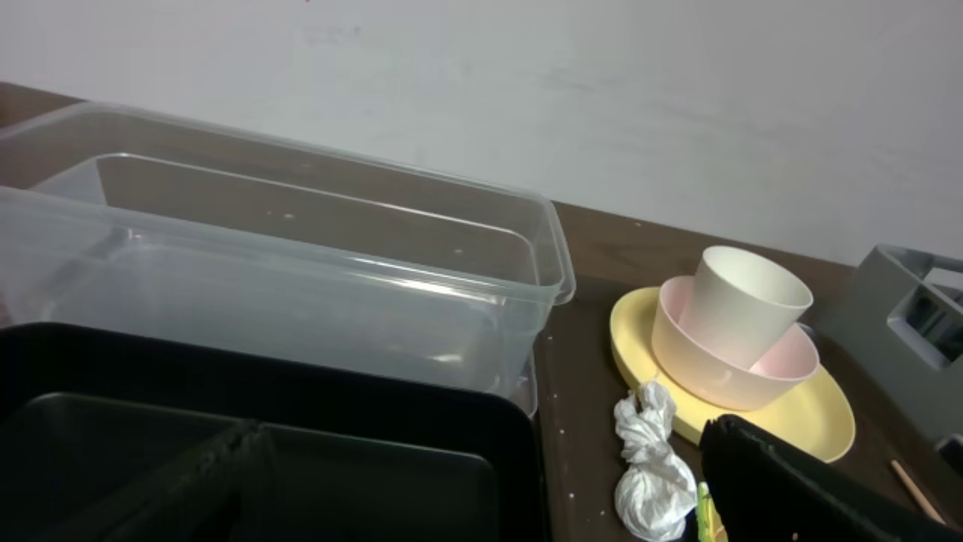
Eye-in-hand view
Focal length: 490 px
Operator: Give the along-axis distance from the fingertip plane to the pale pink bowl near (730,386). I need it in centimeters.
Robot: 20 cm.
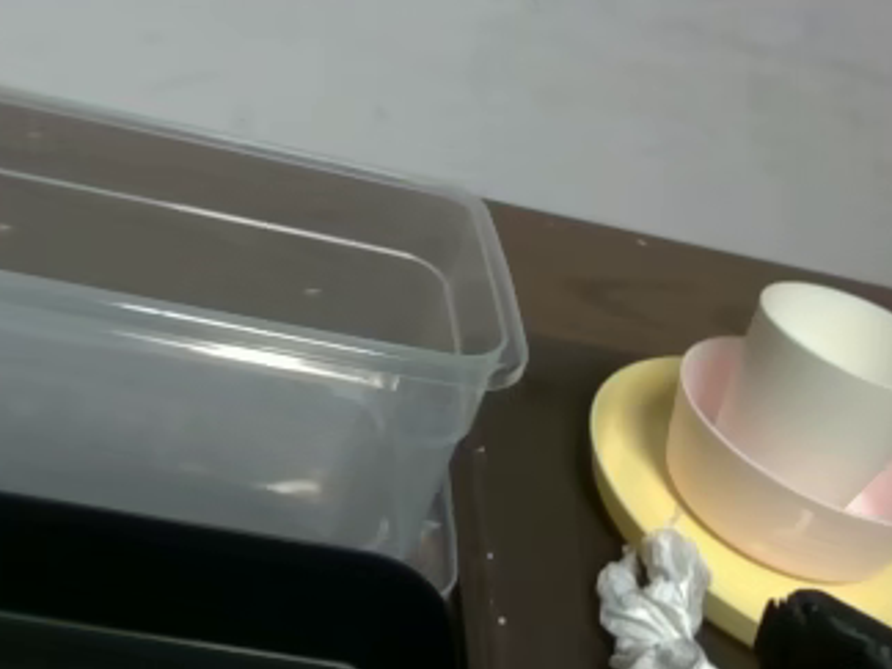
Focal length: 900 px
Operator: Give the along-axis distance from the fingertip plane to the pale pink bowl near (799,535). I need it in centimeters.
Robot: 20 cm.
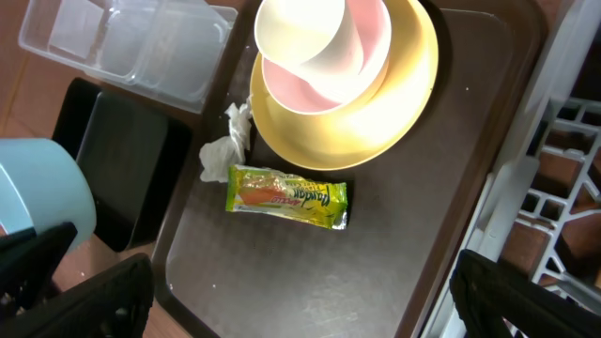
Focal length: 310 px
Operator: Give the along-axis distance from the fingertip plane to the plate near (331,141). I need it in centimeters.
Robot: 21 cm.
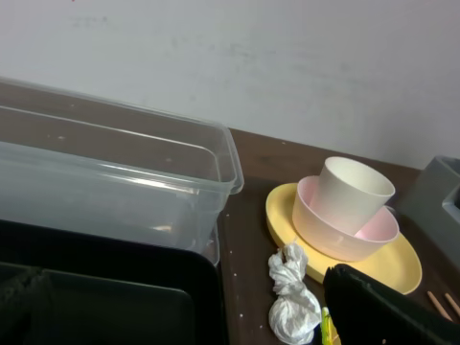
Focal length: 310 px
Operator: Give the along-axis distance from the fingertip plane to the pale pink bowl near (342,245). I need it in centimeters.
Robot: 20 cm.
